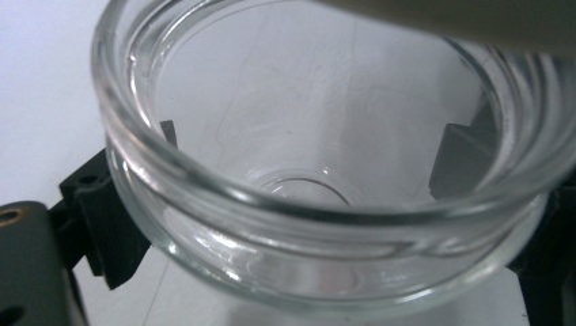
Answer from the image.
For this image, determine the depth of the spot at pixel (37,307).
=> 0.049 m
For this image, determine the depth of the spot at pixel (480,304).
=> 0.162 m
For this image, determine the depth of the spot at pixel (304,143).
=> 0.206 m
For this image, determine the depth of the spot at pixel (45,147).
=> 0.197 m
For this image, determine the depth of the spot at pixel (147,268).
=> 0.162 m
